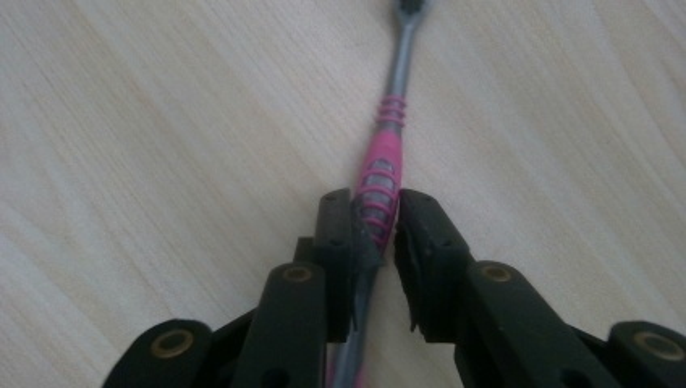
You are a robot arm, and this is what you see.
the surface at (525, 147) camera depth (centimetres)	12
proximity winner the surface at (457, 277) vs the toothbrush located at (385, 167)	surface at (457, 277)
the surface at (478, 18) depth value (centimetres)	12
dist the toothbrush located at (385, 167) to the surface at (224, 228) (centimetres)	6
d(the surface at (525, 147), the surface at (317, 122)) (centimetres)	7
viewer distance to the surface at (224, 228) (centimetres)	12
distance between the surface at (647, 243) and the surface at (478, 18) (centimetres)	10
